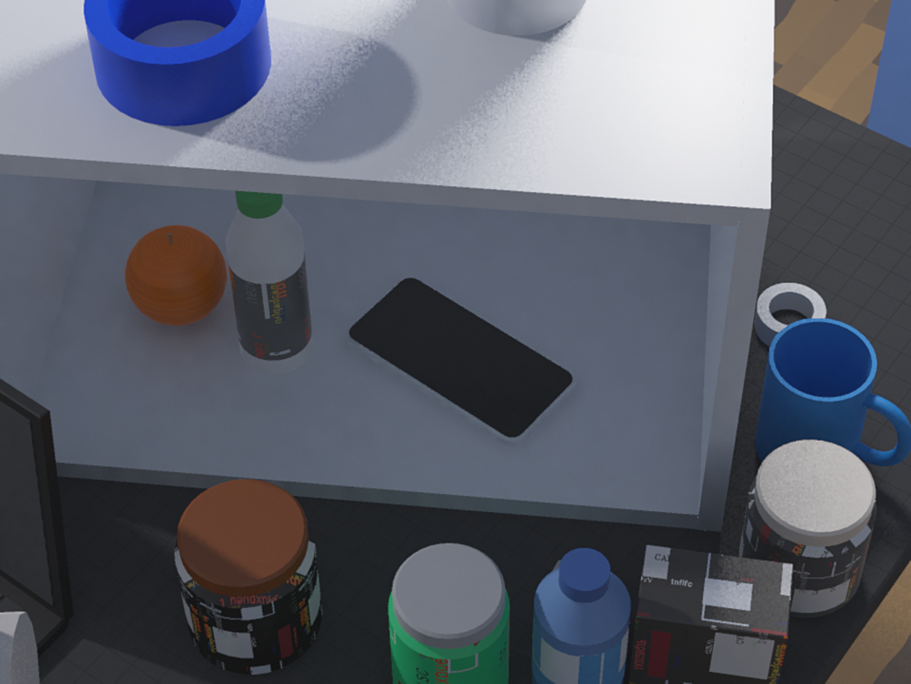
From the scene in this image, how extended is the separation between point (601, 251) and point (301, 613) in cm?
38.7

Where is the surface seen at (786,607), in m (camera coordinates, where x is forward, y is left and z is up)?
(1.272, -0.197, -0.158)

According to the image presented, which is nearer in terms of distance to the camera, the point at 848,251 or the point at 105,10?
the point at 105,10

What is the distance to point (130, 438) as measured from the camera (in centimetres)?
144.8

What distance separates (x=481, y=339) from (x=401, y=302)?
2.59 inches

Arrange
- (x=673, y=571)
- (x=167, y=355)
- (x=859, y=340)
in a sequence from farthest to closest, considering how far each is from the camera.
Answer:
(x=167, y=355), (x=859, y=340), (x=673, y=571)

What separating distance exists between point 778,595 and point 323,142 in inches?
15.05

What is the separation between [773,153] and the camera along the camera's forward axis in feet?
5.368

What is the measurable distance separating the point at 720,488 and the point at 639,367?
138 mm

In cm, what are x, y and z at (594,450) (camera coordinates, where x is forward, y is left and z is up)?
(143.7, -9.4, -7.3)

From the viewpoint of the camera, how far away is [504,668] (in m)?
1.302

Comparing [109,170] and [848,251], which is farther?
[848,251]

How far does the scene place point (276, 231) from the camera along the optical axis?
138.7 cm

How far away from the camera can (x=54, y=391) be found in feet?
4.836

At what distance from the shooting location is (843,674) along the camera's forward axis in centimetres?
212.4

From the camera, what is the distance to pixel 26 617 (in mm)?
1138

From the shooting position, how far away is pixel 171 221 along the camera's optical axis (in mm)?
1575
